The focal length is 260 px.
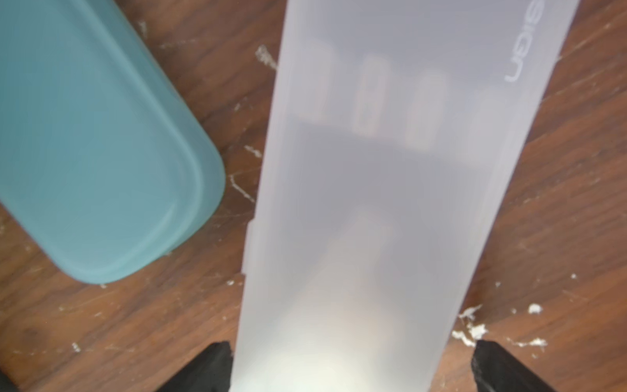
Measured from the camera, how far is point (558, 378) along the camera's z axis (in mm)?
98

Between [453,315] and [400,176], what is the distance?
43mm

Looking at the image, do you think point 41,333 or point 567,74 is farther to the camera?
point 41,333

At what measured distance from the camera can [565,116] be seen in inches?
3.32

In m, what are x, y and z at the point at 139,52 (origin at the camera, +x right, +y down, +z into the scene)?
(-0.057, -0.044, 0.095)

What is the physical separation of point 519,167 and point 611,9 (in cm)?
5.2

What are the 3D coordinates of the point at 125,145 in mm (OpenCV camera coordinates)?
(-63, -16, 97)

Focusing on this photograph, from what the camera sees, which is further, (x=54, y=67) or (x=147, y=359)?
(x=147, y=359)

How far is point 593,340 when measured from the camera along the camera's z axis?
0.09 metres

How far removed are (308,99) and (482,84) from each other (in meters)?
0.05

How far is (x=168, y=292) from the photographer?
5.02 inches

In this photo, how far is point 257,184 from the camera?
0.11 meters

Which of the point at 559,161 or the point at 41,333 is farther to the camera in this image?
the point at 41,333

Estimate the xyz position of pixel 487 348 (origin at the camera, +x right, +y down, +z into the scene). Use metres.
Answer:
(0.057, 0.046, 0.078)

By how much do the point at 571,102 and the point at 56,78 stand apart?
6.84 inches

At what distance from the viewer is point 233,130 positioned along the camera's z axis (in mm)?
107

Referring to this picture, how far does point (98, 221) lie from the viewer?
0.10 m

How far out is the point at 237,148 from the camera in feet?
0.35

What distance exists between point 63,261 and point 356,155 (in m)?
0.12

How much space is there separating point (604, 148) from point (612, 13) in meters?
0.04

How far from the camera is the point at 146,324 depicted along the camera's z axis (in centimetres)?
13.3
